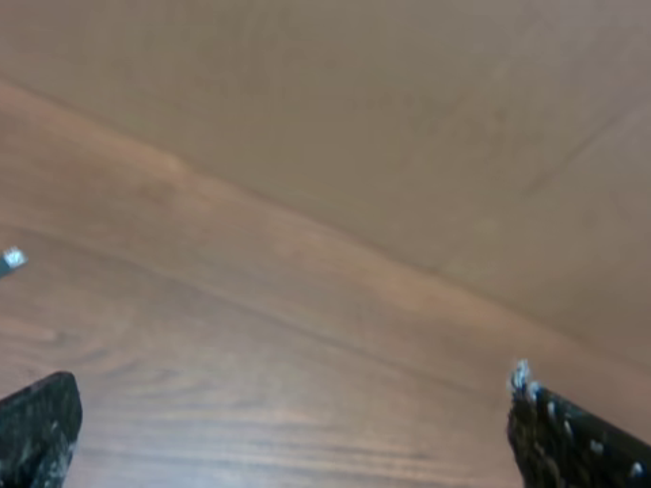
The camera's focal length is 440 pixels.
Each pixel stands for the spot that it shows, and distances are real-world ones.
Q1. Can you estimate how far the point at (102,99) is from the point at (280,161)?
A1. ~21.2 cm

Q2. For this image, is the camera closer to the point at (102,99) or not, when compared with the point at (509,37)? Answer yes or no.
A2. no

Q3. quick check: the point at (194,156) or the point at (511,30) closer to cam?
A3. The point at (511,30) is closest.

Q4. Which has more distance from the camera: the point at (210,172) or the point at (76,374)?
A4. It would be the point at (210,172).

